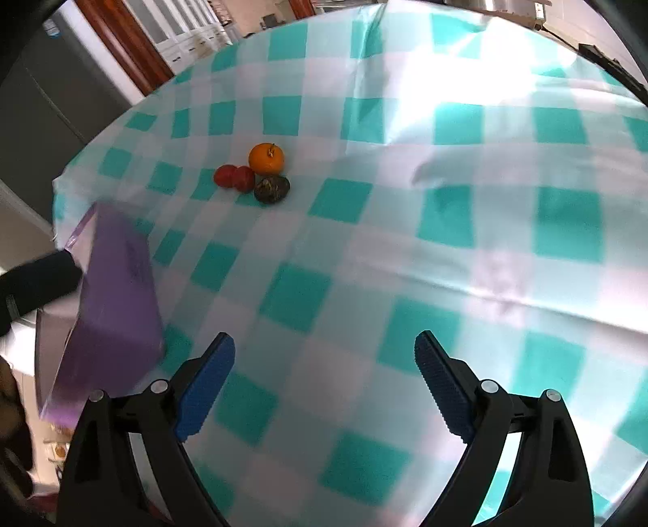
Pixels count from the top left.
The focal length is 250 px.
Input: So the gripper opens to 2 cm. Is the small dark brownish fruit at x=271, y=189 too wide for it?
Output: yes
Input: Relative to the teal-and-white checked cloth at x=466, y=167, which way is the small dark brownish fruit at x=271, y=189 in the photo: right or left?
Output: left
